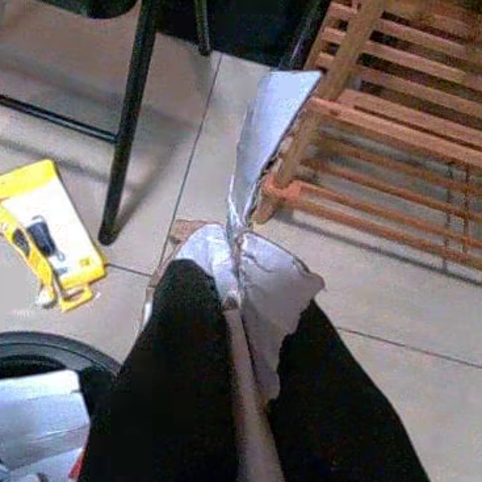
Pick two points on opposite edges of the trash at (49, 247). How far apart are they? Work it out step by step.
Actual span: about 20.5 cm
Edges: (10, 172), (80, 305)
Span in the image = sqrt((80 - 10)^2 + (305 - 172)^2) = 150 px
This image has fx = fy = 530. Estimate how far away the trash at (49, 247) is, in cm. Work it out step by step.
Depth = focal length * actual span / span in the image = 530 * 20.5 / 150 = 72.4 cm
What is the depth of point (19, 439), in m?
0.476
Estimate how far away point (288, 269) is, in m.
0.078
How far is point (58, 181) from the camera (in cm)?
72.6
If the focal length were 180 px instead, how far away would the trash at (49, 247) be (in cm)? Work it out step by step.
Depth = focal length * actual span / span in the image = 180 * 20.5 / 150 = 24.6 cm
